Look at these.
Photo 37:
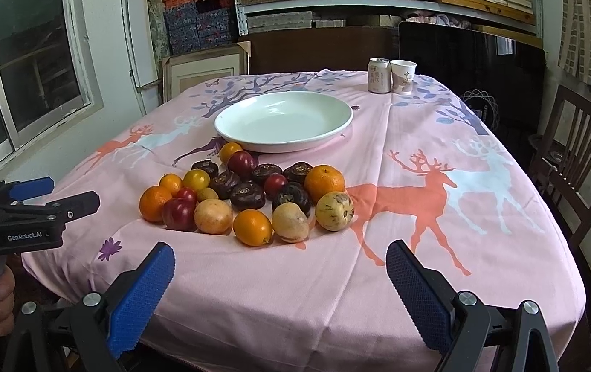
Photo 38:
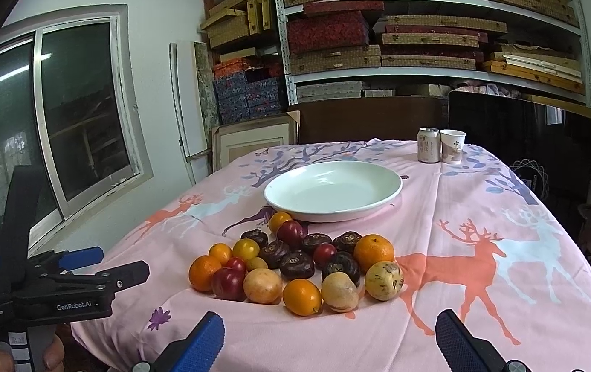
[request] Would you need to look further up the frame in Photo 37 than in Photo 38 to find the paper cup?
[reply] Yes.
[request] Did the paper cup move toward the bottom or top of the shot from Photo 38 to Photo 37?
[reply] Top.
